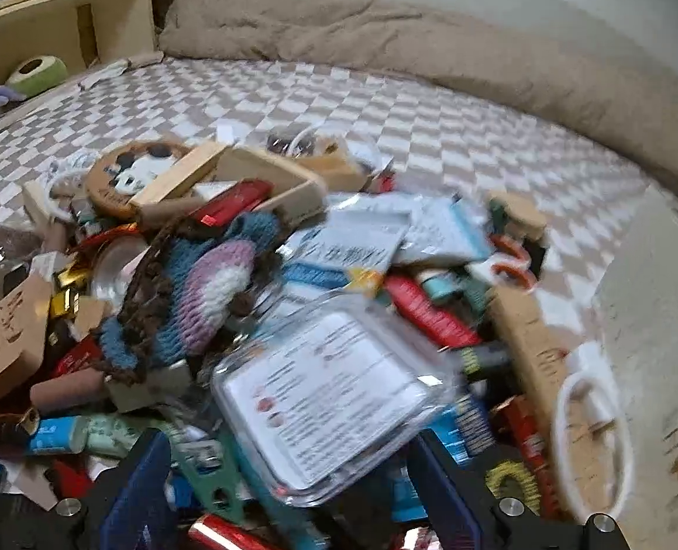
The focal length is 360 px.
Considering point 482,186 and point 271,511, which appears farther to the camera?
point 482,186

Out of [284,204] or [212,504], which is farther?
[284,204]

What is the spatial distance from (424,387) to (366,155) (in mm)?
280

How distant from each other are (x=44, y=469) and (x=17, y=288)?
12.2cm

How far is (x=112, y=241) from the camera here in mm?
193

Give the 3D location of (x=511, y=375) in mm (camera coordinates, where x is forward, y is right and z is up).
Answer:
(162, 88, -46)

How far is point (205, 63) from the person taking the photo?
2.529 ft

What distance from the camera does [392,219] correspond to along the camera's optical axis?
0.20m

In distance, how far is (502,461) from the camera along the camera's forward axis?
0.395ft

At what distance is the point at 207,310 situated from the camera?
15.3 centimetres

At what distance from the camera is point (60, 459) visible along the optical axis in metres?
0.12

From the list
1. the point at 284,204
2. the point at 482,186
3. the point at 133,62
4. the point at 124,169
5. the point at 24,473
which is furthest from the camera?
the point at 133,62

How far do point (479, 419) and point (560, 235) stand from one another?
0.27m

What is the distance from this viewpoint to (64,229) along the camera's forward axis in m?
0.20

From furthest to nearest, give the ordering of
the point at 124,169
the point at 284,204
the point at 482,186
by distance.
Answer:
1. the point at 482,186
2. the point at 124,169
3. the point at 284,204

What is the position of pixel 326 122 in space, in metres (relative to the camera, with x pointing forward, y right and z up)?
(0.468, -0.012, 0.212)

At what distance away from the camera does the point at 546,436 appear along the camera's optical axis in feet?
0.45

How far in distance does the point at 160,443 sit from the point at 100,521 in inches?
1.60

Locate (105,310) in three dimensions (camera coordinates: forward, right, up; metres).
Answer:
(0.175, -0.133, -0.016)

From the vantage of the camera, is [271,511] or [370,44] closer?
[271,511]

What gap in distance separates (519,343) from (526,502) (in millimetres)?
78

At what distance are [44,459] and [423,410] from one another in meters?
0.18

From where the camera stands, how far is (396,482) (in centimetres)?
12.6
